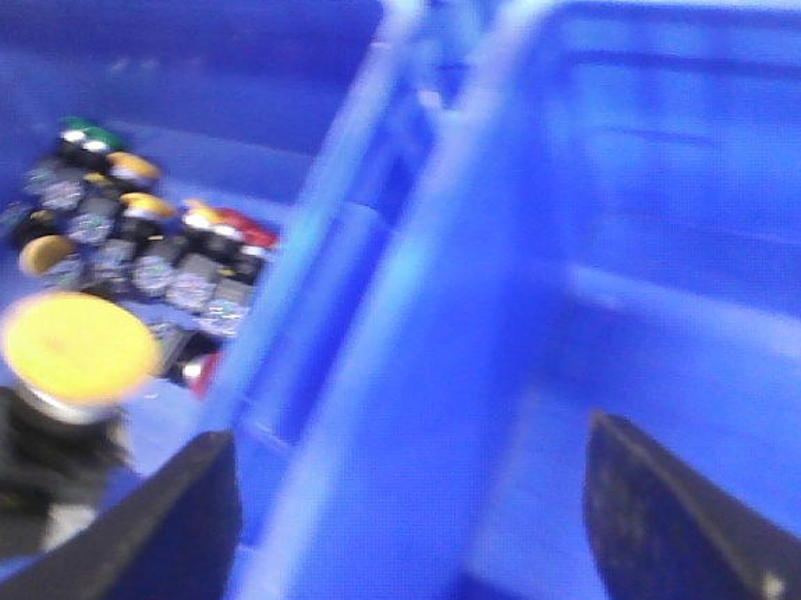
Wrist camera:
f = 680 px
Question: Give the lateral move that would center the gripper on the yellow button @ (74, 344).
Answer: left by 3.5 in

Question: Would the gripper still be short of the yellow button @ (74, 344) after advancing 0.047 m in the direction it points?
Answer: yes

